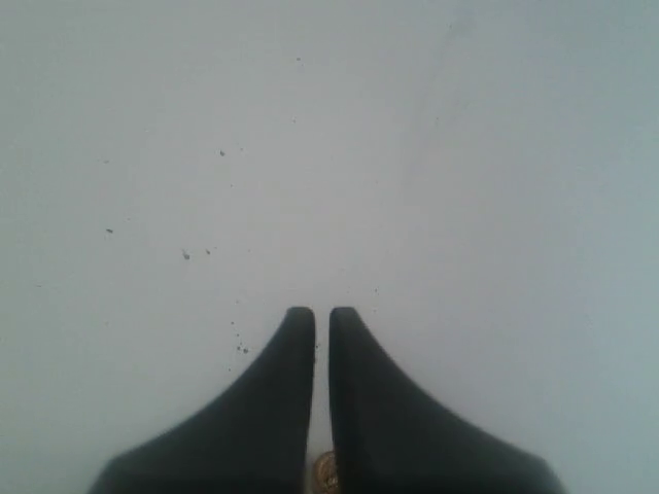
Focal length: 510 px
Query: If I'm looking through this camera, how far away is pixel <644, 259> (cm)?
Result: 74.9
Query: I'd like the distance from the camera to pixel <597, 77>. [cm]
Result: 75.6
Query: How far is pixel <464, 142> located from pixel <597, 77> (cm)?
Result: 23.3
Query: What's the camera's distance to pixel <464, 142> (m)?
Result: 0.715
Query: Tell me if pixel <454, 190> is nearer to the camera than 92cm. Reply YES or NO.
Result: YES
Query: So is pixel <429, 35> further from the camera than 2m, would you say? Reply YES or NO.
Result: NO
